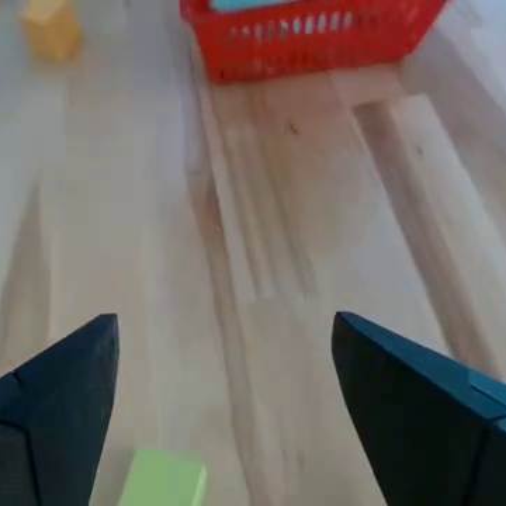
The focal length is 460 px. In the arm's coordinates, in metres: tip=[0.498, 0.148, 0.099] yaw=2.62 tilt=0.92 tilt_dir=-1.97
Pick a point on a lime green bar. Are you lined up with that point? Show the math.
Lime green bar: pixel (167, 478)
Going straight down, the gripper lands at: (249, 421)
Offset right in the picture ≈ -0.035 m
Offset up in the picture ≈ -0.023 m
Picture right, in the arm's axes = (cos(yaw), sin(yaw)) = (cos(2.62), sin(2.62)) = (-0.867, 0.498)
Picture up, in the arm's axes = (-sin(yaw), cos(yaw)) = (-0.498, -0.867)
Move = offset right · picture right + offset up · picture up = -0.035 · (-0.867, 0.498) + (-0.023) · (-0.498, -0.867) = (0.042, 0.003) m
Target = tip + move = (0.498, 0.148) + (0.042, 0.003) = (0.540, 0.151) m
Distance to move = √(0.042² + 0.003²) = 0.042 m
Lined up (within 0.02 m)? 0.042 ≥ 0.02, so no
